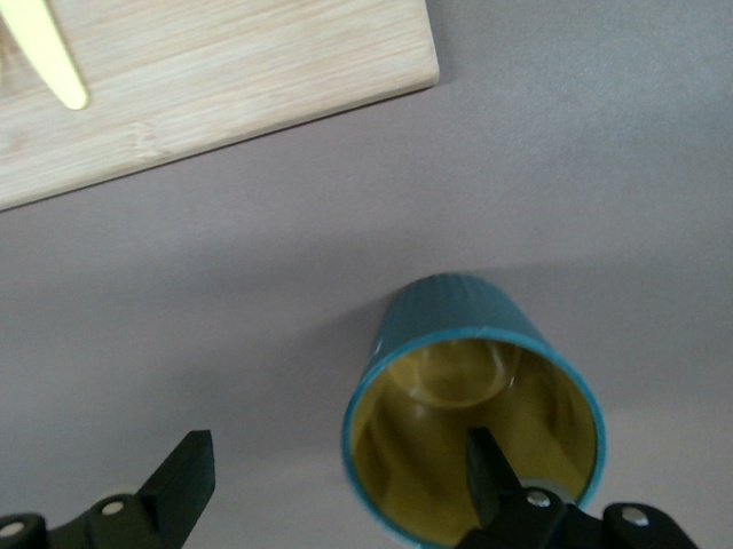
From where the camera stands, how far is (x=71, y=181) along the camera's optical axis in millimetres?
219

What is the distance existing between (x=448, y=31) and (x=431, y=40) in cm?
1.9

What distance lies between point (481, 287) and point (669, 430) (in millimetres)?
128

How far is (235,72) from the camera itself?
0.200m

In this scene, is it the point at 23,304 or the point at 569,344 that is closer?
the point at 569,344

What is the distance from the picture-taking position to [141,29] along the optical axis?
0.656 ft

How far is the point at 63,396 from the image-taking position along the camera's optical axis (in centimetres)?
26.4

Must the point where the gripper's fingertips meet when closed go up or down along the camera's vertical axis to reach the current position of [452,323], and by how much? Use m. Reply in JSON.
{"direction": "up", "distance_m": 0.044}

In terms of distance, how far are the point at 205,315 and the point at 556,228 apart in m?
0.188

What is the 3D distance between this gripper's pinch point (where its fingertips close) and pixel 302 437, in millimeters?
97

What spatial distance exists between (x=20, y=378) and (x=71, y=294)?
67 mm

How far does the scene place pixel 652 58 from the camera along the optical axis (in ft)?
0.638

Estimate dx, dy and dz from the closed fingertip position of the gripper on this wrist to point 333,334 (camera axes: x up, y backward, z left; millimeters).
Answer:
(29, -73, 8)

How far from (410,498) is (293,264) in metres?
0.124

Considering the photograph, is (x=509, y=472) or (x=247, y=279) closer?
(x=509, y=472)

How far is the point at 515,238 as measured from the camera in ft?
0.710

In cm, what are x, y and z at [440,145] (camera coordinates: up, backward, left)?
(6.3, -21.2, -3.4)

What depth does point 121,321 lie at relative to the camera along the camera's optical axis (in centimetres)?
25.0

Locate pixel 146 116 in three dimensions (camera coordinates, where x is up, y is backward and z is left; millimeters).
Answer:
(76, -207, 105)

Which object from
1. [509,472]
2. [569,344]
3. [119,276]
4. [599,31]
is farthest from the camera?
[119,276]

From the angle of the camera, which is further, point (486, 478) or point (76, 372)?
point (76, 372)

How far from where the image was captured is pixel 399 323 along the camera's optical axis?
17.8 centimetres

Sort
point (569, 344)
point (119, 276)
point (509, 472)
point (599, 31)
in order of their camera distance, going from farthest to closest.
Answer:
point (119, 276) → point (569, 344) → point (599, 31) → point (509, 472)

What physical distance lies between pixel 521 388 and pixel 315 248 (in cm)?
12.2

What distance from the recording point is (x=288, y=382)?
0.807 feet

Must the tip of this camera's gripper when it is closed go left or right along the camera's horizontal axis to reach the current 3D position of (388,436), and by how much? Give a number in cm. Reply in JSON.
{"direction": "right", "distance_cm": 1.9}

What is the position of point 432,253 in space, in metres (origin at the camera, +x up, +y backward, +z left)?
(0.012, -0.223, -0.032)
